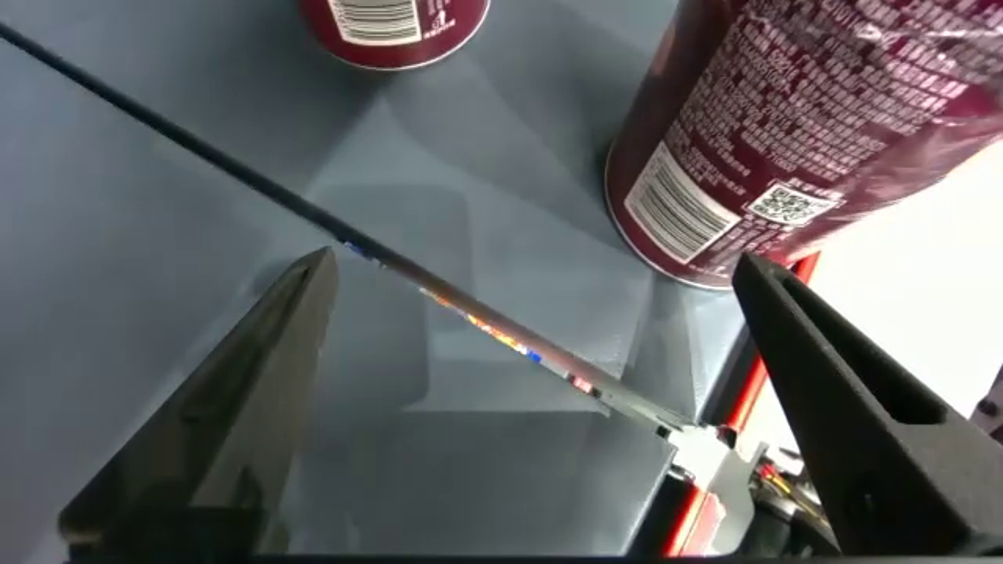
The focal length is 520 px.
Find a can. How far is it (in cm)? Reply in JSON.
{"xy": [381, 33], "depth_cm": 15.6}
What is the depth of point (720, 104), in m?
0.10
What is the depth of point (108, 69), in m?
0.18
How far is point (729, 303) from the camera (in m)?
0.15
